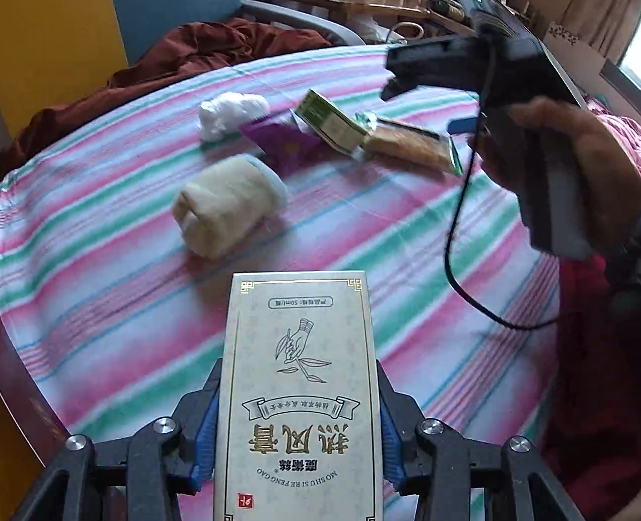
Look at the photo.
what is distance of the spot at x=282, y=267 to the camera 20.7 centimetres
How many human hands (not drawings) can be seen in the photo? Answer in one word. One
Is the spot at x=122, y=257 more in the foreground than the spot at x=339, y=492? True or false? False
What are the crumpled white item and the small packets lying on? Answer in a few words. A striped pink, green and white cloth
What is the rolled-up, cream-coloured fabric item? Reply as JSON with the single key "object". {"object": "rolled cloth"}
